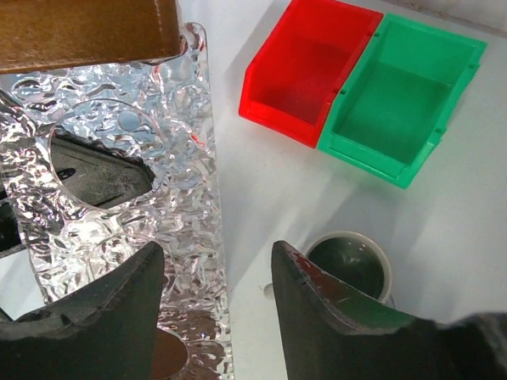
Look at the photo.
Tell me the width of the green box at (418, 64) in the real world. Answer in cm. 12 cm
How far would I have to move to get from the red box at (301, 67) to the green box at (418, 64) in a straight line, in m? 0.15 m
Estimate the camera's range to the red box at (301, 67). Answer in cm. 54 cm
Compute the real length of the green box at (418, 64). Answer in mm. 184 mm
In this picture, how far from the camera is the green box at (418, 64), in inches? 19 in
